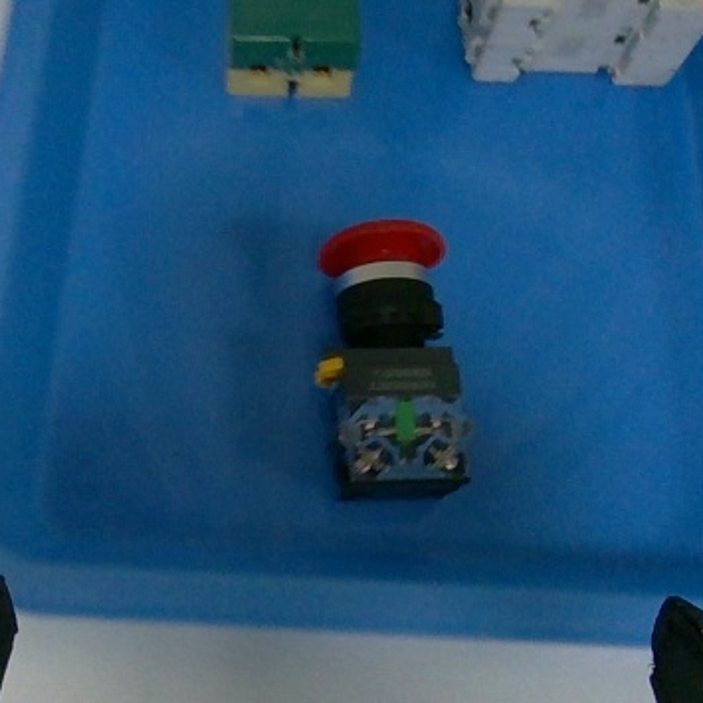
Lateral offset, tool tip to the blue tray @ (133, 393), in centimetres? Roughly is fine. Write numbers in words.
Five centimetres left.

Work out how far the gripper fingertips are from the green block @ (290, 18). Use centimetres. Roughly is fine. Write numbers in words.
Twenty-three centimetres.

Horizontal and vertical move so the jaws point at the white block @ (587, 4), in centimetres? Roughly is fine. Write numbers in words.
Eleven centimetres right and six centimetres up.

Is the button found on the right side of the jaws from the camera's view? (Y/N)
Y.

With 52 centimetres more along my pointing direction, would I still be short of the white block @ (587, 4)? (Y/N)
N.

